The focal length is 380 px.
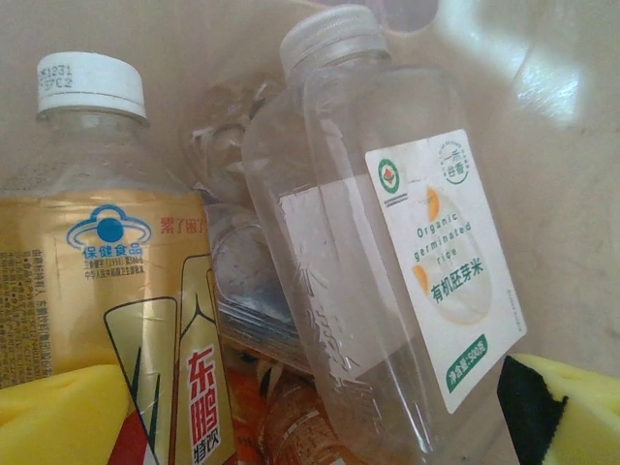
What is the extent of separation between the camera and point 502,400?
9.2cm

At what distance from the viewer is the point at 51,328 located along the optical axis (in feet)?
0.29

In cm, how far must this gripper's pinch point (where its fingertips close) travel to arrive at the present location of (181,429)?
3.9

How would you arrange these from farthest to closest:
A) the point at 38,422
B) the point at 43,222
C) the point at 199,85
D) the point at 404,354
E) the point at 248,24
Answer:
the point at 199,85, the point at 248,24, the point at 404,354, the point at 43,222, the point at 38,422

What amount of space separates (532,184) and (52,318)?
16.9 centimetres

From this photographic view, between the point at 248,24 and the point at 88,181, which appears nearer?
the point at 88,181

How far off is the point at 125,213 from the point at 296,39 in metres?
0.09

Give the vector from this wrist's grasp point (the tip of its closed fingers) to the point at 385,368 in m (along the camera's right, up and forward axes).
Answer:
(0.023, -0.006, 0.022)

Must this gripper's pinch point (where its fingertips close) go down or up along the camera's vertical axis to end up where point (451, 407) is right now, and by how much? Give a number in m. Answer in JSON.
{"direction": "down", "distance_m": 0.021}

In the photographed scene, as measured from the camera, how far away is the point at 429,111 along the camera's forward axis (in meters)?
0.14

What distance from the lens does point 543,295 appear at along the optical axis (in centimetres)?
15.6

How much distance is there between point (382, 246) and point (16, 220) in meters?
0.10

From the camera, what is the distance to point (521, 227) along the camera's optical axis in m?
0.16

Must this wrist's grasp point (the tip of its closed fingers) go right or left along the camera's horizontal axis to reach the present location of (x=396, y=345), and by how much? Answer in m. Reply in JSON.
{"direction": "right", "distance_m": 0.027}

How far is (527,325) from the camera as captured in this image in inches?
6.46

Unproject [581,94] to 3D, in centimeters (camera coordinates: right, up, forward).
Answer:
(10.3, 5.2, 14.1)

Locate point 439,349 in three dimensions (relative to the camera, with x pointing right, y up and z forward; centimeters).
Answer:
(4.3, -3.7, 12.3)

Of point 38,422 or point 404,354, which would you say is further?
point 404,354

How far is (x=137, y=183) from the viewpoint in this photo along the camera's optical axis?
101mm

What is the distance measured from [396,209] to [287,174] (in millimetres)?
37

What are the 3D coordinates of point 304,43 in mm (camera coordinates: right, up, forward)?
(0, 68, 135)

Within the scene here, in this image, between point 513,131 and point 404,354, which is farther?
point 513,131

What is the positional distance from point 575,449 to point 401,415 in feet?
0.18

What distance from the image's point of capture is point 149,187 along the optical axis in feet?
0.34

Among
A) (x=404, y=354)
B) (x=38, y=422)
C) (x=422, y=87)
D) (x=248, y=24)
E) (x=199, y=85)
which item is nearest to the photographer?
(x=38, y=422)

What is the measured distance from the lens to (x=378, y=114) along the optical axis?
12.7 cm

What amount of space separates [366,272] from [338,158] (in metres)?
0.04
